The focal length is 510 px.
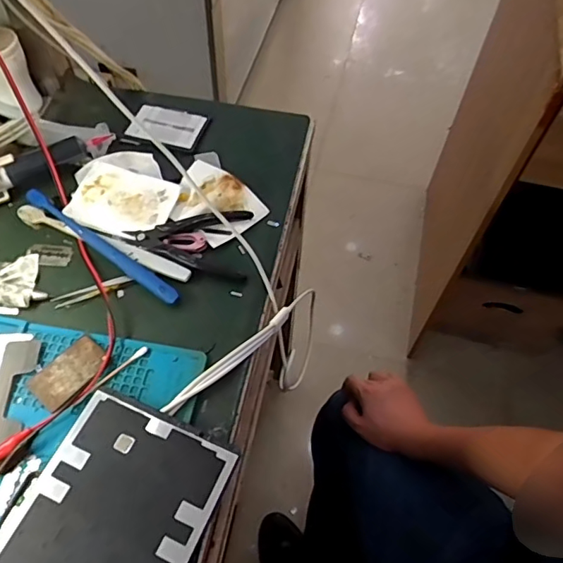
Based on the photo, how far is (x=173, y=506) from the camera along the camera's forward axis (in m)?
0.35

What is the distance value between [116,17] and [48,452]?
1.15 metres

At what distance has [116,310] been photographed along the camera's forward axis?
0.45 m

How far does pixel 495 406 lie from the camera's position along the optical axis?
4.535 ft

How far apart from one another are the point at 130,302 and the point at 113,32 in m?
1.04

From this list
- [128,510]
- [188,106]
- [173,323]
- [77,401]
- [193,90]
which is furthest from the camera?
[193,90]

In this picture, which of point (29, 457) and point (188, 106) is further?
point (188, 106)

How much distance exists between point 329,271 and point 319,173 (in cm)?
35.2

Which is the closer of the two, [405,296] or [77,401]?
[77,401]

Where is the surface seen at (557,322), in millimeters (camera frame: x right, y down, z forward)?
(604, 90, 1106)

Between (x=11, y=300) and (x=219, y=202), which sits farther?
(x=219, y=202)

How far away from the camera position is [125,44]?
1265 mm

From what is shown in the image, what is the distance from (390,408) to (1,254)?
48.4 cm

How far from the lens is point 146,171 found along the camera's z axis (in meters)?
0.54

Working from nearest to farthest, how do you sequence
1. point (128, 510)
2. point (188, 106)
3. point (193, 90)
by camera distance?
point (128, 510)
point (188, 106)
point (193, 90)

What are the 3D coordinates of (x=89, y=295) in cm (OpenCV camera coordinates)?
(-17.3, 1.3, 45.5)

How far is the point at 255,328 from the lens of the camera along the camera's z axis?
44.5 centimetres

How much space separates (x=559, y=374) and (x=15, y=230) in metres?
1.23

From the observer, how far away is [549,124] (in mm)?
640

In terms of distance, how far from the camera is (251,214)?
0.50 metres

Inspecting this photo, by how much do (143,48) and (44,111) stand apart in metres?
0.78

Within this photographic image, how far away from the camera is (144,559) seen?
33.4cm

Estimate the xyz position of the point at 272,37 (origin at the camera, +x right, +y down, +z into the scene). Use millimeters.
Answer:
(-44, -1219, 2521)
